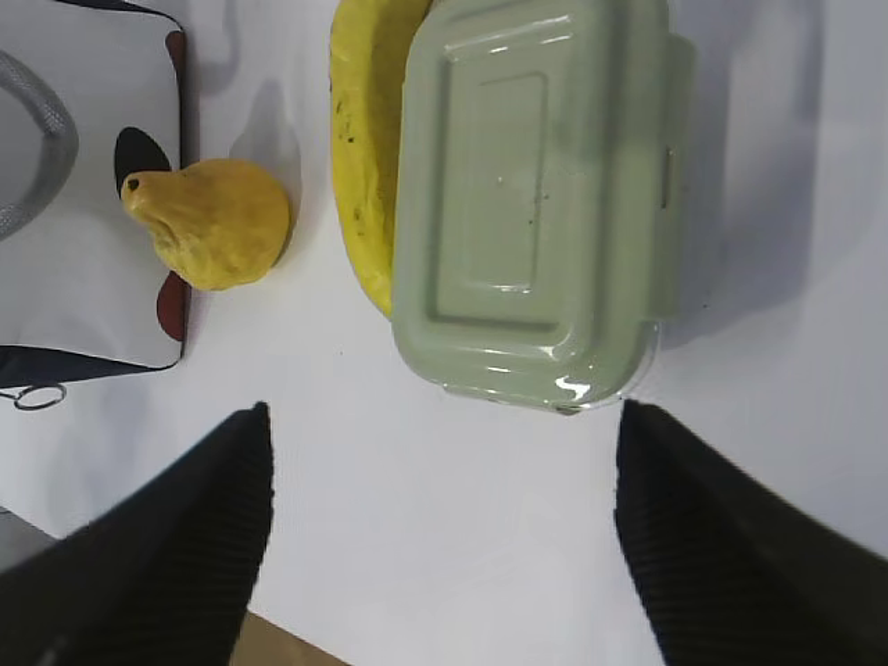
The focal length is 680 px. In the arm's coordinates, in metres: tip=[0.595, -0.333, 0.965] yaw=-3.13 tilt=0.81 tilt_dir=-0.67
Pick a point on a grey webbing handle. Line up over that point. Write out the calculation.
Grey webbing handle: at (20, 82)
Spot straight below the gripper: (709, 392)
Gap right in the image ≈ -0.278 m
Gap up in the image ≈ 0.143 m
Image right, in the arm's axes = (cos(yaw), sin(yaw)) = (cos(-3.13), sin(-3.13)) = (-1.000, -0.012)
Image up, in the arm's axes = (-sin(yaw), cos(yaw)) = (0.012, -1.000)
Move = gap right × image right + gap up × image up = -0.278 × (-1.000, -0.012) + 0.143 × (0.012, -1.000) = (0.280, -0.140) m
New position = tip + move = (0.595, -0.333) + (0.280, -0.140) = (0.875, -0.473) m
Length of the move = √(0.280² + (-0.140)²) = 0.313 m
Lined up before the move (within 0.02 m)? 0.313 ≥ 0.02, so no
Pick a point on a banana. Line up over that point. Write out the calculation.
Banana: at (371, 38)
Spot straight below the gripper: (709, 392)
Gap right in the image ≈ -0.134 m
Gap up in the image ≈ 0.156 m
Image right, in the arm's axes = (cos(yaw), sin(yaw)) = (cos(-3.13), sin(-3.13)) = (-1.000, -0.012)
Image up, in the arm's axes = (-sin(yaw), cos(yaw)) = (0.012, -1.000)
Move = gap right × image right + gap up × image up = -0.134 × (-1.000, -0.012) + 0.156 × (0.012, -1.000) = (0.136, -0.154) m
New position = tip + move = (0.595, -0.333) + (0.136, -0.154) = (0.731, -0.487) m
Length of the move = √(0.136² + (-0.154)²) = 0.205 m
Lined up before the move (within 0.02 m)? 0.205 ≥ 0.02, so no
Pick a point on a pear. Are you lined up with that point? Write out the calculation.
Pear: at (214, 215)
Spot straight below the gripper: (709, 392)
Gap right in the image ≈ -0.227 m
Gap up in the image ≈ 0.084 m
Image right, in the arm's axes = (cos(yaw), sin(yaw)) = (cos(-3.13), sin(-3.13)) = (-1.000, -0.012)
Image up, in the arm's axes = (-sin(yaw), cos(yaw)) = (0.012, -1.000)
Move = gap right × image right + gap up × image up = -0.227 × (-1.000, -0.012) + 0.084 × (0.012, -1.000) = (0.228, -0.081) m
New position = tip + move = (0.595, -0.333) + (0.228, -0.081) = (0.823, -0.414) m
Length of the move = √(0.228² + (-0.081)²) = 0.242 m
Lined up (within 0.02 m)? 0.242 ≥ 0.02, so no
